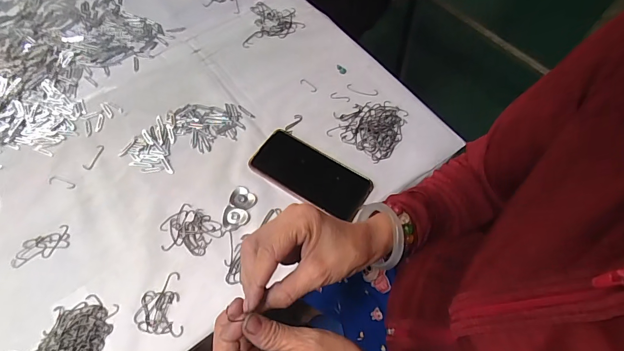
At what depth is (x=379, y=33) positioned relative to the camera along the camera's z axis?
1.322 metres

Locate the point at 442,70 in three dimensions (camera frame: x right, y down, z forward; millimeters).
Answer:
(581, -469, 1587)

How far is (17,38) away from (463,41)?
4.849 feet

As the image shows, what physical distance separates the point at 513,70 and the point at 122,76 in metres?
1.660

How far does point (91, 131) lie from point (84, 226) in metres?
0.157

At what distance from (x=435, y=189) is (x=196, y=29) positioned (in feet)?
1.706

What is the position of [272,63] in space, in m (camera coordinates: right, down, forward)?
(-0.068, -0.195, 0.616)

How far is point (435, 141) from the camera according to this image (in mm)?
545

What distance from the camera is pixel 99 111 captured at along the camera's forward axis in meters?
0.560

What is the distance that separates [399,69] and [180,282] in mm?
1334

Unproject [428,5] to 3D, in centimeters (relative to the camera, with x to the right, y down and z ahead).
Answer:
(42.4, -61.7, 129.2)

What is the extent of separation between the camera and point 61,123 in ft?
1.788

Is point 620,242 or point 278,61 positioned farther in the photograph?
point 278,61

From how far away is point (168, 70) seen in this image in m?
0.595

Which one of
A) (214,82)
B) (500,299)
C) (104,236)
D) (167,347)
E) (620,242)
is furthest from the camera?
(214,82)

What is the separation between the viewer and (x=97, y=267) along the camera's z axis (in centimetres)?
45.1

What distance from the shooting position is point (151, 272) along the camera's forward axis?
1.468ft

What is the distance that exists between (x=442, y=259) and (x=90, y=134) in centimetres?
53.5

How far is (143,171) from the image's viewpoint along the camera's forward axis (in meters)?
0.512

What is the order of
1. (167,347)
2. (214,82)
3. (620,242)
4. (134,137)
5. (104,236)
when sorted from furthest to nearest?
(214,82) → (134,137) → (104,236) → (167,347) → (620,242)

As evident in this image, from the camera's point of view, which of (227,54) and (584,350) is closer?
(584,350)

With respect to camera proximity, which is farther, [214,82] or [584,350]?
[214,82]

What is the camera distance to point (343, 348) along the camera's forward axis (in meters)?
0.257
